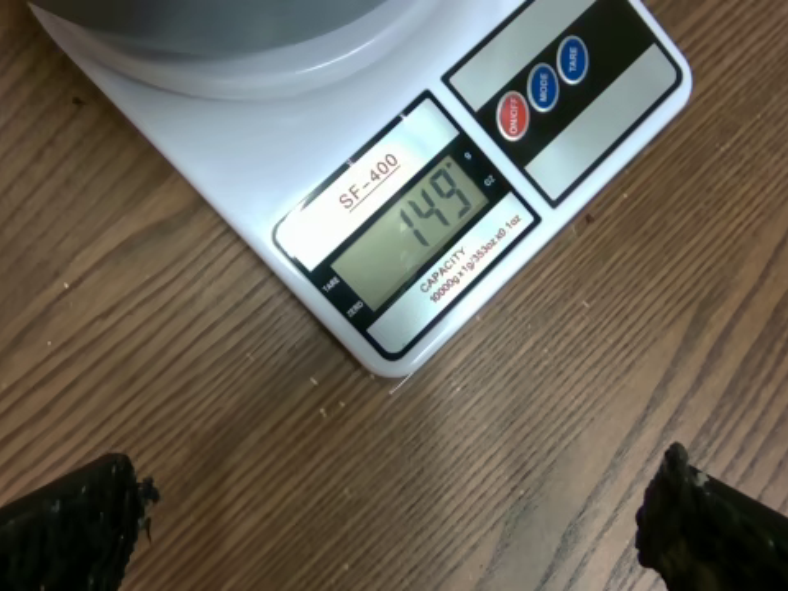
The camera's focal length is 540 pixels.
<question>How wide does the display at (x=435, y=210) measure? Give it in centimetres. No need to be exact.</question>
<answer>2 cm, roughly.</answer>
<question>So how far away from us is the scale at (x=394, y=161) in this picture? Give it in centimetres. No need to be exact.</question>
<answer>17 cm or so.</answer>
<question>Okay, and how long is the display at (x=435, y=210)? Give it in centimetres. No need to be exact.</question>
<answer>That's around 5 cm.</answer>
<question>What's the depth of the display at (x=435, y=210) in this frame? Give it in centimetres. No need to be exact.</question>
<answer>Depth: 17 cm.</answer>
